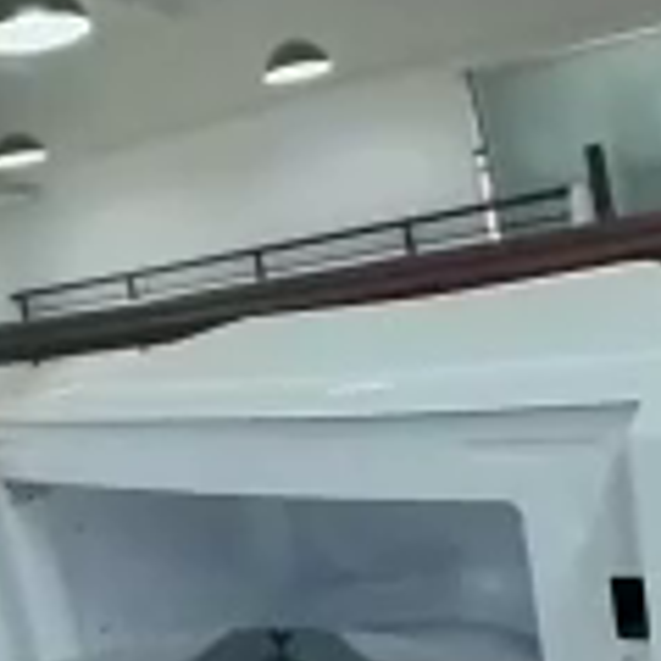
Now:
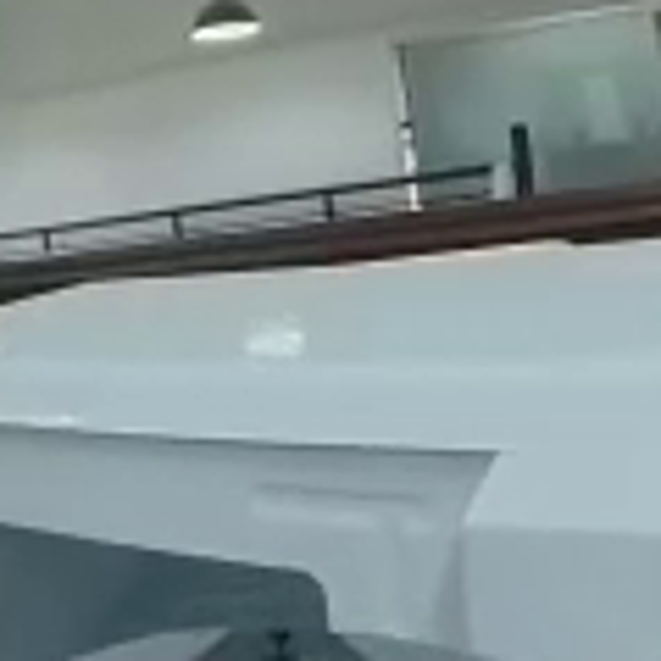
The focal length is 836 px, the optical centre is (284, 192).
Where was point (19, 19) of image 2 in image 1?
[96, 71]
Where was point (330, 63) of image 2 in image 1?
[402, 96]
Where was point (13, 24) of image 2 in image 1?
[91, 77]
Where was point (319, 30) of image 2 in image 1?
[389, 64]
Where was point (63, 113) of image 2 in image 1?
[144, 160]
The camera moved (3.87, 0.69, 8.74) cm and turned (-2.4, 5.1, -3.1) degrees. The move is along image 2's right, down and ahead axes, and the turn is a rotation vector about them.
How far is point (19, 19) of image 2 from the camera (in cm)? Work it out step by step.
In image 1: (96, 71)
Lens distortion: too large to triangulate
Depth by eye ≈ 587.1 cm
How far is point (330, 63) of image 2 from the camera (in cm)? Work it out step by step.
In image 1: (402, 96)
Lens distortion: small
Corrected for the turn = (402, 96) rotated by (2.4, -5.1, 3.1) degrees = (333, 66)
Disparity in x = 333 - 330 = 3 px, too small to triangulate
Depth by eye ≈ 562.8 cm
